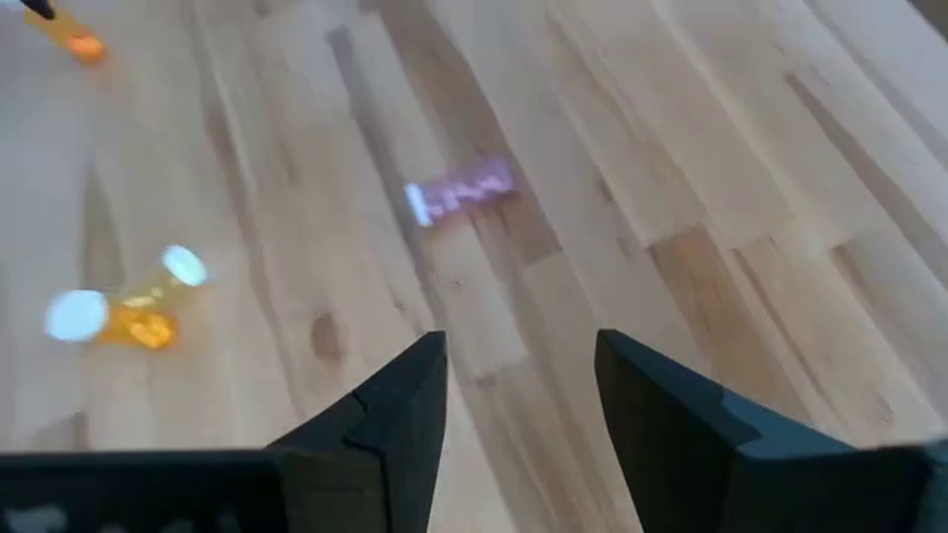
**If we only count the gripper's forward direction, how far is the white cap near (77, 311) from the fingertips in centimetres? Answer in JSON.**
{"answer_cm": 12.5}

**How far does the white cap near (77, 311) sit to either side of the jaws in centimetres? Answer in JSON. Count right as positive.**
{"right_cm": -22.0}

